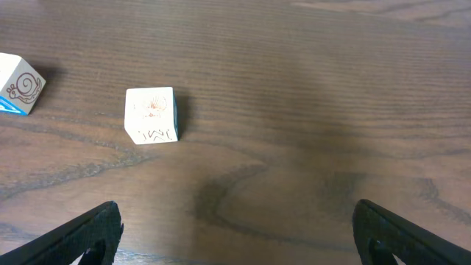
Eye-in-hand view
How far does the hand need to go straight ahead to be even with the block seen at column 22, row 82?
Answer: 9cm
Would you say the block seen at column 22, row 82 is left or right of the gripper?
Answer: left
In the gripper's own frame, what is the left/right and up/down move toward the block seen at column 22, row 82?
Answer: 14cm to the left, then 4cm up
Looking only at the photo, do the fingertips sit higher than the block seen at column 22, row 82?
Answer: no
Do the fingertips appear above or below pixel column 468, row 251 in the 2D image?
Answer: above
